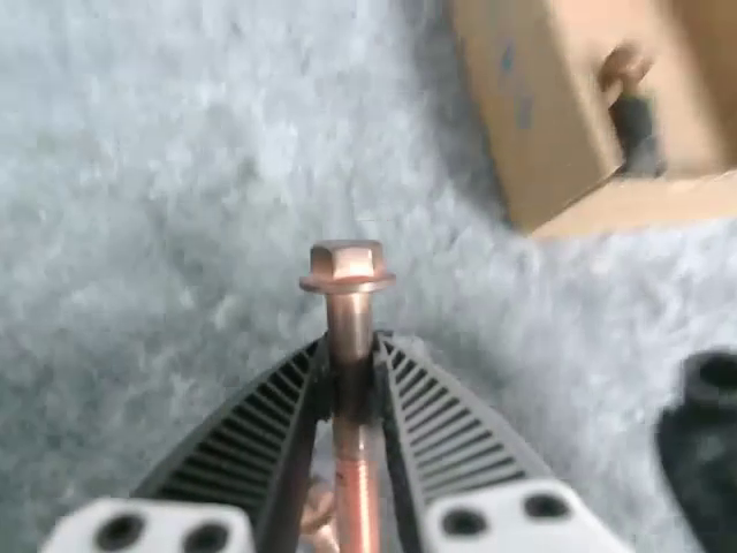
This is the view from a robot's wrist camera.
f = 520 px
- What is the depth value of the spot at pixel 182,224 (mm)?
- I'd say 162 millimeters.
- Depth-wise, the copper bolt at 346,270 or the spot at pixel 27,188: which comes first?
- Looks like the copper bolt at 346,270.
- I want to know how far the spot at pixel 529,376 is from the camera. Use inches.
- Approximately 7.1 inches.
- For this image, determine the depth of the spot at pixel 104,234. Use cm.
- It's 15.5 centimeters away.
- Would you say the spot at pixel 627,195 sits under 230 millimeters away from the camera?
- Yes
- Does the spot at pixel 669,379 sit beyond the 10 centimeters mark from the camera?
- Yes
